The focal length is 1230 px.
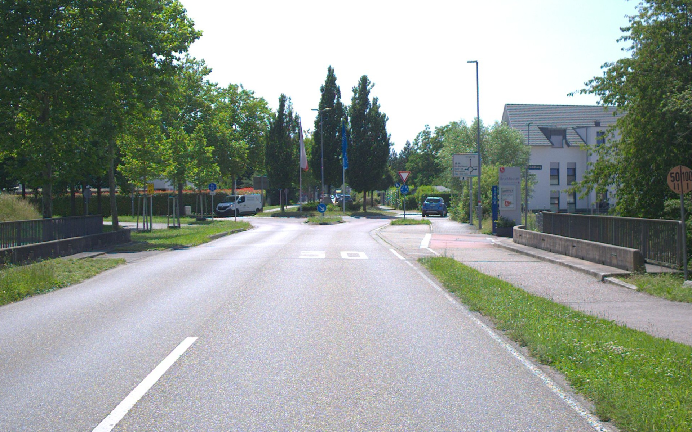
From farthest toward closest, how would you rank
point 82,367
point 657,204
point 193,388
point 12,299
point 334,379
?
point 657,204, point 12,299, point 82,367, point 334,379, point 193,388

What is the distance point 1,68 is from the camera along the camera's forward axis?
129 ft

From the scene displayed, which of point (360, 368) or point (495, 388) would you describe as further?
point (360, 368)

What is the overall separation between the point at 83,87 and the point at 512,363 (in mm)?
30618

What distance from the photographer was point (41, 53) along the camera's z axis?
124ft

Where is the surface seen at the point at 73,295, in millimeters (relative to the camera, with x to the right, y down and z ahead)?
(-4152, 1276, 18995)

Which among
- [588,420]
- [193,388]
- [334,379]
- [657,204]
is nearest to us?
[588,420]

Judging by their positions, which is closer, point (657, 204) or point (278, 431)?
point (278, 431)

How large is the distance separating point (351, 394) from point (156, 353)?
105 inches

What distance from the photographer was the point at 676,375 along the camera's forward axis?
991 centimetres

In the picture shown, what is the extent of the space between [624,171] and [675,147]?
188 cm

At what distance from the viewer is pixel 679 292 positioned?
19829 millimetres

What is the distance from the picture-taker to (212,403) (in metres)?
8.76

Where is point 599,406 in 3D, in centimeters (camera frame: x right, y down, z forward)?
(181, 137, 873)

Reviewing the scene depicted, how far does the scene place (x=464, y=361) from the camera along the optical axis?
36.0 ft

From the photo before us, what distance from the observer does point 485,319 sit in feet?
48.0

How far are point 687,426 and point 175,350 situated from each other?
5.48 meters

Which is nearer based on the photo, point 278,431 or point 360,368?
point 278,431

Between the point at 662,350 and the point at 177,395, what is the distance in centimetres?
524

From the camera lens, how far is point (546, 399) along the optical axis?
9.15 metres

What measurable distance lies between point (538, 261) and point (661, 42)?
37.7ft

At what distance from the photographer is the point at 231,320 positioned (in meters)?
14.3

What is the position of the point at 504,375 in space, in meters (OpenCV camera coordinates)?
(1.33, 1.34, 10.17)
